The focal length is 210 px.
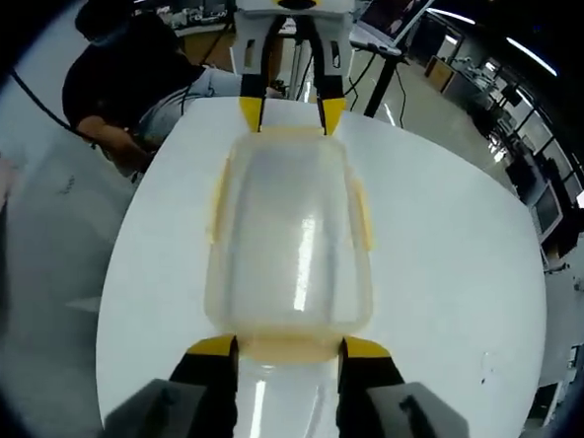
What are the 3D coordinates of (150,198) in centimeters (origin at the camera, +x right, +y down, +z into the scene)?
(-19.2, -3.2, 23.6)

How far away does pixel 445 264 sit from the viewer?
24.0cm

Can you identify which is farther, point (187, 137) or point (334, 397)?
point (187, 137)

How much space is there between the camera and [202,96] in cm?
65.2

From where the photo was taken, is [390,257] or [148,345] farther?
[390,257]

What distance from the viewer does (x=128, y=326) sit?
0.519 ft

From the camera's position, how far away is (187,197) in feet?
0.79

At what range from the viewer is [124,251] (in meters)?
0.20

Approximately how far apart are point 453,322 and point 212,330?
312mm

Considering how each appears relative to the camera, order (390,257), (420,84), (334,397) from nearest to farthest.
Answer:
1. (334,397)
2. (390,257)
3. (420,84)

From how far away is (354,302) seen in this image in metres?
0.20

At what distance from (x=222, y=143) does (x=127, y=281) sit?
0.771 ft

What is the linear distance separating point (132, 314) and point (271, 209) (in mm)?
200

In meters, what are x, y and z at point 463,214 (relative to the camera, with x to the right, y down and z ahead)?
(0.322, -0.017, 0.294)

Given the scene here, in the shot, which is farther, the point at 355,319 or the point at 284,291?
the point at 355,319

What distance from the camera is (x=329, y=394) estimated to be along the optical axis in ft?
0.51

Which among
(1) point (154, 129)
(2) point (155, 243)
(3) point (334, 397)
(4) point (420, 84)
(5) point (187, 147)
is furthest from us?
(4) point (420, 84)

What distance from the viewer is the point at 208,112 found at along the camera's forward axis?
0.33 meters

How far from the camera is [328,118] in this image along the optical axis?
0.18 metres

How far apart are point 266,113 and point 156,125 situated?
1.644ft

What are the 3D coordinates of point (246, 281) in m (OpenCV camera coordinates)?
(-0.040, 0.055, 0.174)

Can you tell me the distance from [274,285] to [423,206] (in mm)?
262

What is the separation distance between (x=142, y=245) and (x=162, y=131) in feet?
1.82
